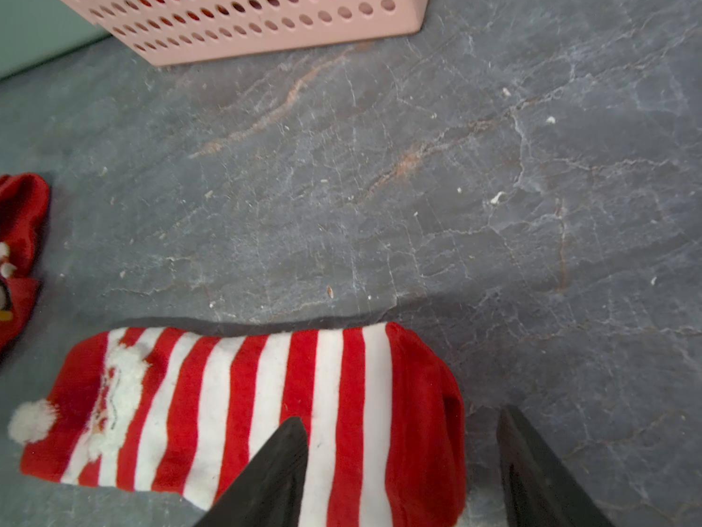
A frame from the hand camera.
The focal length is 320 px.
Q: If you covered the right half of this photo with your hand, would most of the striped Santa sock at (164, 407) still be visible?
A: yes
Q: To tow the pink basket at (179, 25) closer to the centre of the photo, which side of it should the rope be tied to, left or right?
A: right
